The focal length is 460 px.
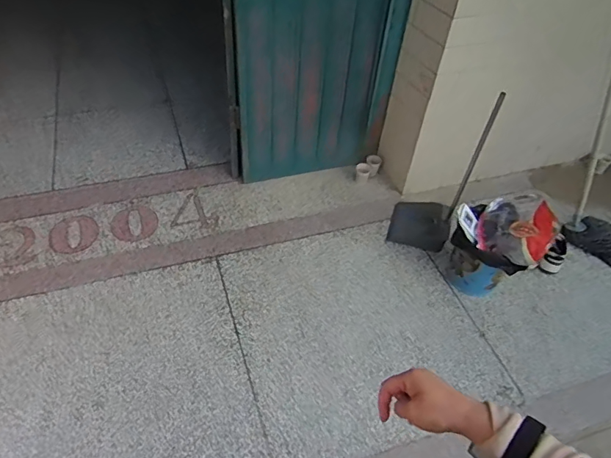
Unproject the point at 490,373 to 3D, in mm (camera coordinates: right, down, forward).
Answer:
(612, 477, 1532)

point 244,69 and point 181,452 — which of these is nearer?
point 181,452

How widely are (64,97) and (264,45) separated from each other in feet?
4.36

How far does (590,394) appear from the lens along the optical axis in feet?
5.05

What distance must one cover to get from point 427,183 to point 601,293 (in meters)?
0.78

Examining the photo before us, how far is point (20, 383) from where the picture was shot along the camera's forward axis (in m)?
1.41

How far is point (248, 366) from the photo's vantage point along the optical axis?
148.5cm

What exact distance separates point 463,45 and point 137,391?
5.209 feet

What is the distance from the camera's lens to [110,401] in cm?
138.9

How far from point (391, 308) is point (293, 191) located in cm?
66.7

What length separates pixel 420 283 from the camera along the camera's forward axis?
1.73 meters

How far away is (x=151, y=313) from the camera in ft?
5.21

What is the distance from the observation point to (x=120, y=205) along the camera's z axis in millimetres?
1898

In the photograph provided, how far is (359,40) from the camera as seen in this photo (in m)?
1.75

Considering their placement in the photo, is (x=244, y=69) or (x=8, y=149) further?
(x=8, y=149)

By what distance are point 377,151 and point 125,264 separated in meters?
1.18

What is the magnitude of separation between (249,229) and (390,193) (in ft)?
2.19

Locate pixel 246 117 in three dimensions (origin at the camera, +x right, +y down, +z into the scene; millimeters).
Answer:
(-236, -446, 1810)

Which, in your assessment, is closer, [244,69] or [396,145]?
[244,69]

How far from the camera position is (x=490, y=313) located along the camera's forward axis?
1.67 metres

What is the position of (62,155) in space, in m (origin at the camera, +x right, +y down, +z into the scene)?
(-1.139, -0.343, 2.107)

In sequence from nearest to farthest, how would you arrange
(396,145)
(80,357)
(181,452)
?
(181,452) < (80,357) < (396,145)

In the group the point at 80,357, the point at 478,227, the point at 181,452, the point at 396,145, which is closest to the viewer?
the point at 181,452
